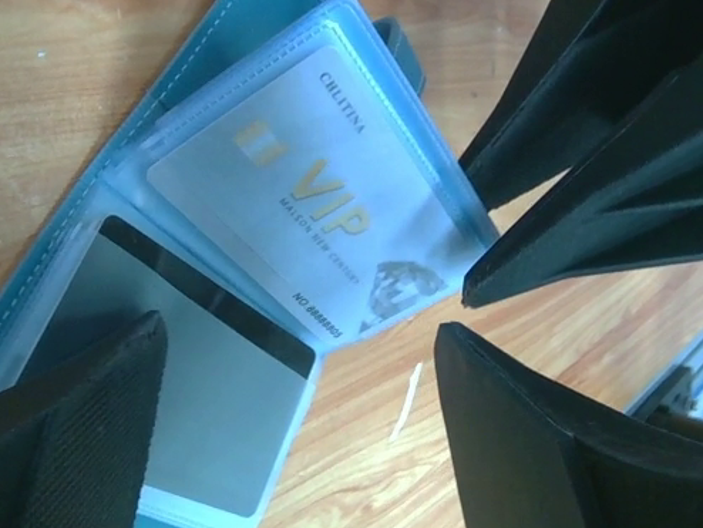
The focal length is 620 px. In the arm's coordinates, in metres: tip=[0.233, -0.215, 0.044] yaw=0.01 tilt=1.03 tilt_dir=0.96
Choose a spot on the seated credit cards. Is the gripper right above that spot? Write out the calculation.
Seated credit cards: pixel (316, 215)
Where the gripper would land: (237, 316)
Offset right in the picture ≈ 0.009 m
Offset up in the picture ≈ 0.028 m
Picture right, in the arm's axes = (cos(yaw), sin(yaw)) = (cos(0.01), sin(0.01)) = (1.000, 0.010)
Picture up, in the arm's axes = (-sin(yaw), cos(yaw)) = (-0.010, 1.000)
Move = offset right × picture right + offset up × picture up = 0.009 × (1.000, 0.010) + 0.028 × (-0.010, 1.000) = (0.009, 0.028) m
Target = tip + move = (0.233, -0.215) + (0.009, 0.028) = (0.242, -0.187) m
Length of the move = √(0.009² + 0.028²) = 0.029 m
Lined up (within 0.02 m)? 0.029 ≥ 0.02, so no
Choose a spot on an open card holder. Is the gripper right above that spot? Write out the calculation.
Open card holder: pixel (117, 215)
Where the gripper would land: (237, 316)
Offset right in the picture ≈ -0.034 m
Offset up in the picture ≈ 0.028 m
Picture right, in the arm's axes = (cos(yaw), sin(yaw)) = (cos(0.01), sin(0.01)) = (1.000, 0.010)
Picture up, in the arm's axes = (-sin(yaw), cos(yaw)) = (-0.010, 1.000)
Move = offset right × picture right + offset up × picture up = -0.034 × (1.000, 0.010) + 0.028 × (-0.010, 1.000) = (-0.034, 0.028) m
Target = tip + move = (0.233, -0.215) + (-0.034, 0.028) = (0.199, -0.187) m
Length of the move = √((-0.034)² + 0.028²) = 0.044 m
Lined up (within 0.02 m)? 0.044 ≥ 0.02, so no
